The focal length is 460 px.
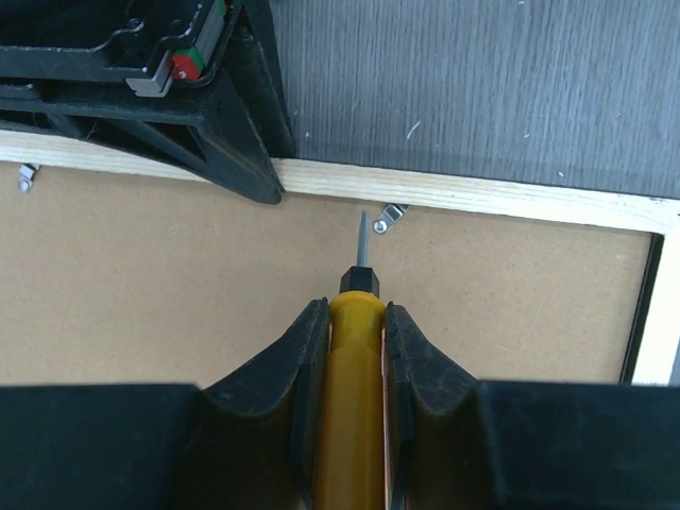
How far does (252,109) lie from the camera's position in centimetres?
19.1

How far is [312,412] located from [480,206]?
0.447 ft

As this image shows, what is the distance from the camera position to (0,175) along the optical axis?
24.7 cm

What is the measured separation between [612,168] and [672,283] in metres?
0.055

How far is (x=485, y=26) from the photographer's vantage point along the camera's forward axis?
0.198m

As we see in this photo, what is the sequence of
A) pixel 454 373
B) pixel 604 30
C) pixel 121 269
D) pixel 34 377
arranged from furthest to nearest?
1. pixel 34 377
2. pixel 121 269
3. pixel 604 30
4. pixel 454 373

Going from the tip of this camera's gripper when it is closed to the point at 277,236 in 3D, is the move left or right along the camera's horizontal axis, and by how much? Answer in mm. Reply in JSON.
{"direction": "left", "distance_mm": 34}

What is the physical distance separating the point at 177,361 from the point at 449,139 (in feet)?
0.586

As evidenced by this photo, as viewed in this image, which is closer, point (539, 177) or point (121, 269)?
point (539, 177)

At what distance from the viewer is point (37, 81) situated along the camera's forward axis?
14.0 cm

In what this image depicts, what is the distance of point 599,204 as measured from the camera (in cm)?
18.4

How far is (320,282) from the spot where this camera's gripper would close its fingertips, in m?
0.075

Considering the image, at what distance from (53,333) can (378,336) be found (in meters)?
0.211

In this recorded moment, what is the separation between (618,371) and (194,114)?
206mm

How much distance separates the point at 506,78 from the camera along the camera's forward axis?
0.200m

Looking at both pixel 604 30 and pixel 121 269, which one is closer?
pixel 604 30

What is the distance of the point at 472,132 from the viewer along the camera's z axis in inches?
8.17

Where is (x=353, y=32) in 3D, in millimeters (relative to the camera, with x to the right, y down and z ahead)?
(6, -102, 210)

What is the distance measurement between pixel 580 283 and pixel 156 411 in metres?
0.205

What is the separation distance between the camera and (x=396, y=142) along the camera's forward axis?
0.705 ft

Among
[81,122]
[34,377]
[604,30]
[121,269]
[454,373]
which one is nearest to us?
[454,373]

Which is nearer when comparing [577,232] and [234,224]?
[577,232]

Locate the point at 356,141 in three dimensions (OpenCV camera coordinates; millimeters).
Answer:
(8, -54, 218)

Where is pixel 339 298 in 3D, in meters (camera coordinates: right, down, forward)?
(0.000, 0.013, 0.143)

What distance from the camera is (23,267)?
25.4cm

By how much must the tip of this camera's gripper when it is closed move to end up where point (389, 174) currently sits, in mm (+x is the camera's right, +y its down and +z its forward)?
(17, -53, 49)

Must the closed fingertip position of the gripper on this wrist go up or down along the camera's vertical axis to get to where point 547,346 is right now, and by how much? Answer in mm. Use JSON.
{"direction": "down", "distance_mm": 24}
